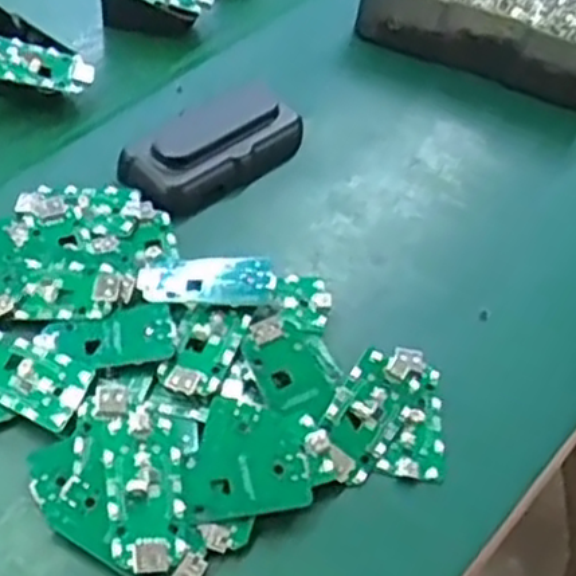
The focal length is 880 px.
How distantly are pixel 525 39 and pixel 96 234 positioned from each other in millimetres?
294

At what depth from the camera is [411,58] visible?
594 mm

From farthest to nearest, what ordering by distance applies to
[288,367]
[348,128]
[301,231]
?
1. [348,128]
2. [301,231]
3. [288,367]

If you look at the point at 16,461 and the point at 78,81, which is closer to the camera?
the point at 16,461

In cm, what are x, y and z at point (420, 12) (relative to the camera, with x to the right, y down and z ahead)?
(8.4, -17.5, 57.0)

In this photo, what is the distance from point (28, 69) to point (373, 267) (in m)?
0.23

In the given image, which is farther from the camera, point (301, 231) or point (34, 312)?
point (301, 231)

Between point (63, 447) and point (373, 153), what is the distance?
10.25 inches

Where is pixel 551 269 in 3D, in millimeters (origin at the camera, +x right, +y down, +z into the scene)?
(165, -13, 586)

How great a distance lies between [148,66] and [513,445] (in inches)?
13.02

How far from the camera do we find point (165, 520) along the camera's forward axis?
356mm

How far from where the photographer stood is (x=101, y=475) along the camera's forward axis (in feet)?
1.18

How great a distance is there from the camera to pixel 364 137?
21.22 inches

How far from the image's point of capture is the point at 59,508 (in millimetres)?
353

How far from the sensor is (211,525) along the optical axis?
0.36 meters

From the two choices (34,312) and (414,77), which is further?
(414,77)

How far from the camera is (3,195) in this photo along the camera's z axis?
0.47m

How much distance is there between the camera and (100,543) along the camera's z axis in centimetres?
35.0

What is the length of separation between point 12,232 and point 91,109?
13.3 centimetres

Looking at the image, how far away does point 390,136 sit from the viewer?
0.54 metres

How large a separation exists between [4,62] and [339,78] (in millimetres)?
210

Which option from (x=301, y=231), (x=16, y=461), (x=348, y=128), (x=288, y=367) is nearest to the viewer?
(x=16, y=461)

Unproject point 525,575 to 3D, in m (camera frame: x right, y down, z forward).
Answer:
(0.292, 0.357, 1.170)
